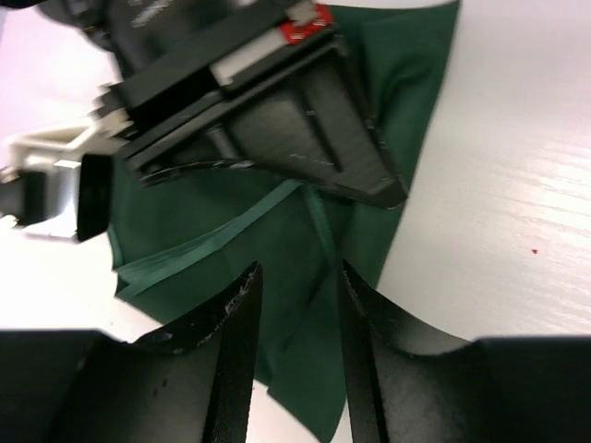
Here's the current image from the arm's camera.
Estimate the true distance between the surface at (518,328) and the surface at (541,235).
4 cm
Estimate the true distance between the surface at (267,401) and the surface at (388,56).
21 cm
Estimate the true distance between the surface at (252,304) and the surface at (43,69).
44 cm
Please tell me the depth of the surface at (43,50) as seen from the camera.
40 cm
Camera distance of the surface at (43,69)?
40 cm
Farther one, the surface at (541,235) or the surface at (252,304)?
the surface at (541,235)
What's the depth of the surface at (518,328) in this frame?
16 cm
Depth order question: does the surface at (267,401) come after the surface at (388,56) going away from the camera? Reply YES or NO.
YES
